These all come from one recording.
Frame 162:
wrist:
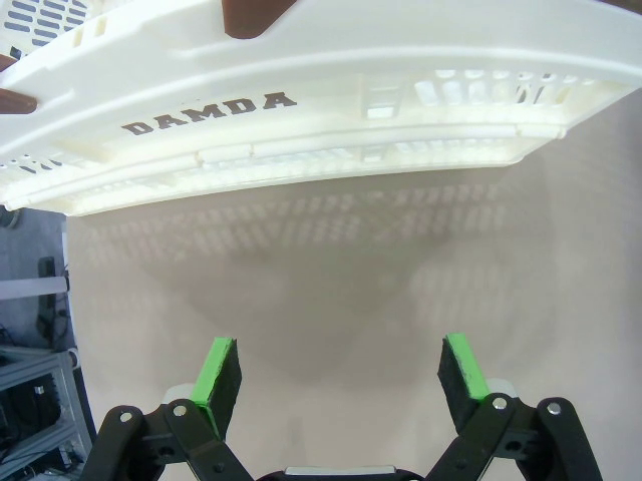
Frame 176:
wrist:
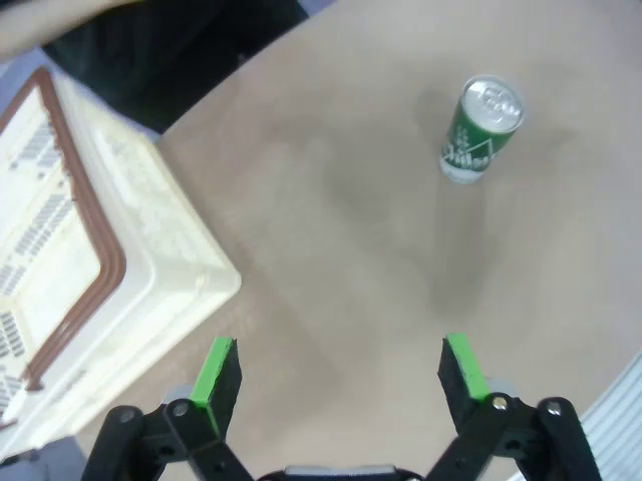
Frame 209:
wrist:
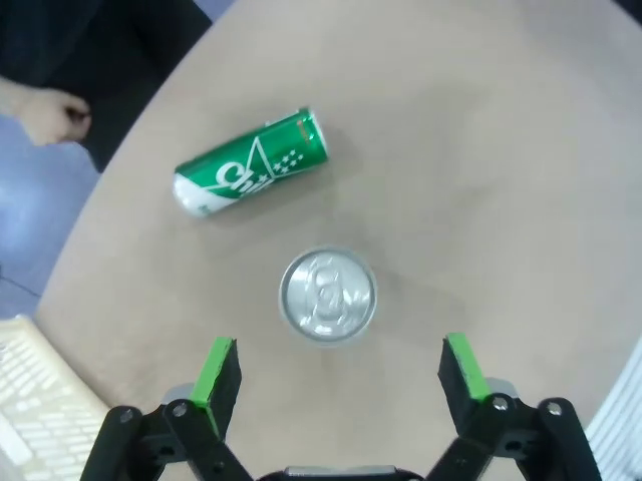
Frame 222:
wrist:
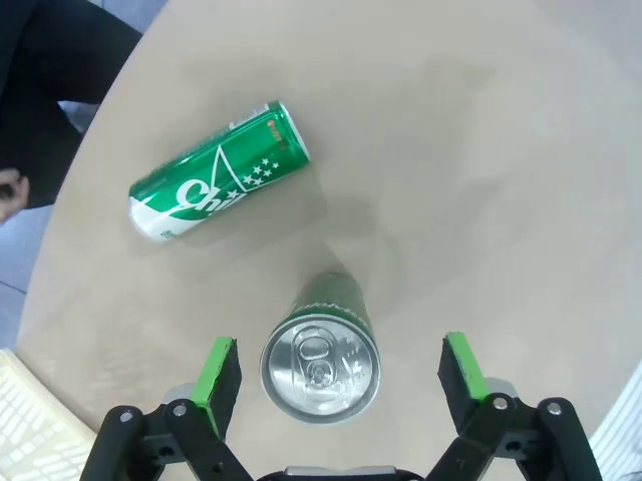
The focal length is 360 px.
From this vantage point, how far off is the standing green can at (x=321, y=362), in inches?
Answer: It's roughly 5.9 inches from the lens.
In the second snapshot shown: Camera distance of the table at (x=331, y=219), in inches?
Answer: It's about 15.1 inches away.
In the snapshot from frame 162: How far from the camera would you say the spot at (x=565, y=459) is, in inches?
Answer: About 2.5 inches.
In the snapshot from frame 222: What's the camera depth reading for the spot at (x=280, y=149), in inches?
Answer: It's 9.1 inches away.
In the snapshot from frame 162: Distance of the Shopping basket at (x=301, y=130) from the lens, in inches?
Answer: Roughly 6.3 inches.
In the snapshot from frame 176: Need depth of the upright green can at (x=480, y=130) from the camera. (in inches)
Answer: Somewhere near 9.7 inches.
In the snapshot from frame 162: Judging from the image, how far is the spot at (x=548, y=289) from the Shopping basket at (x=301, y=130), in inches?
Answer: Roughly 8.5 inches.
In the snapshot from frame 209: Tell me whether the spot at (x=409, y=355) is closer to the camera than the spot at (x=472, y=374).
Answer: nope
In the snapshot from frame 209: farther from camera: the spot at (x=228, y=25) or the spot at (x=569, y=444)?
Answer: The spot at (x=228, y=25), by depth.
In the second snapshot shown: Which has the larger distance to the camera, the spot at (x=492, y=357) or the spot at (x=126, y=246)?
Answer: My answer is the spot at (x=492, y=357).
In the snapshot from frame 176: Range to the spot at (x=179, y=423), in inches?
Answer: The spot at (x=179, y=423) sits about 3.4 inches away.
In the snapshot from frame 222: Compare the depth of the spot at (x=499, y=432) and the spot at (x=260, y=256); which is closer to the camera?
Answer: I'd say the spot at (x=499, y=432).
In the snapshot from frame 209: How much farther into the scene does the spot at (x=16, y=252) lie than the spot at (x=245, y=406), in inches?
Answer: 38.9 inches farther.
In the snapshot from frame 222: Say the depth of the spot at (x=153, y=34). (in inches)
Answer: About 10.9 inches from the camera.
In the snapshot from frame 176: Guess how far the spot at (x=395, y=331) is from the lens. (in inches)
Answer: Close to 14.1 inches.
